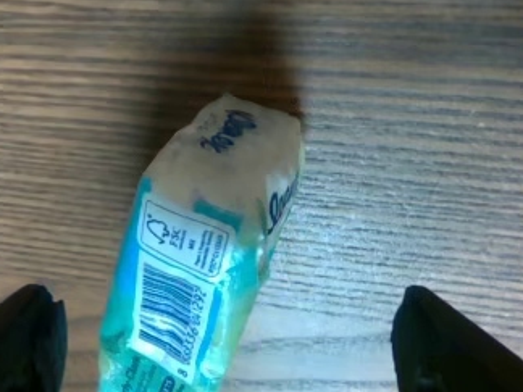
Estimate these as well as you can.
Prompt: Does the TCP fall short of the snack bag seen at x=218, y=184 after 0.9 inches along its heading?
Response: no

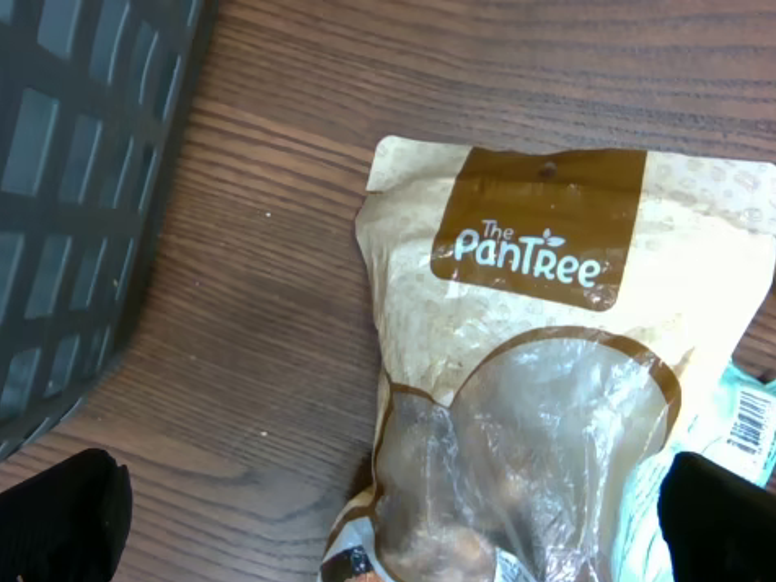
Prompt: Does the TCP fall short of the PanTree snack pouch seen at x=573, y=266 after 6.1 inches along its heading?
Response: no

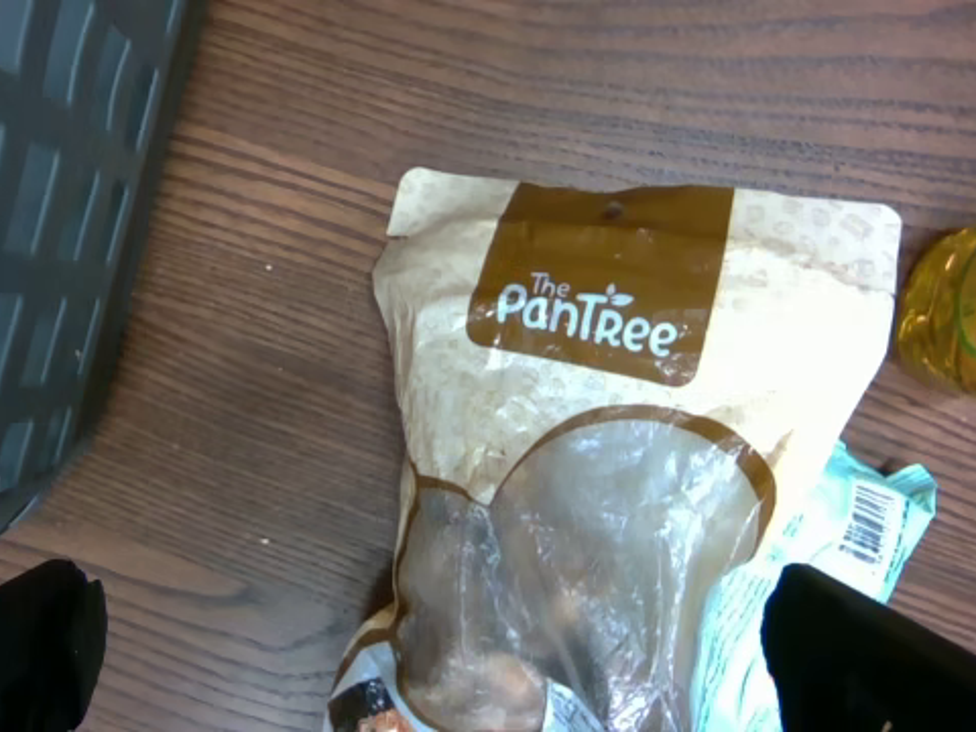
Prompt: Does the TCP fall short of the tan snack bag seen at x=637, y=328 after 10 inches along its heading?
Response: no

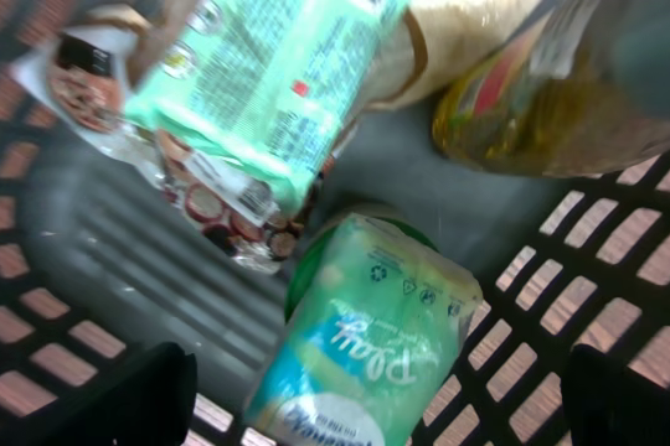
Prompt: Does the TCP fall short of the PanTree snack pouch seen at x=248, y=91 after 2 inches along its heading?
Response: yes

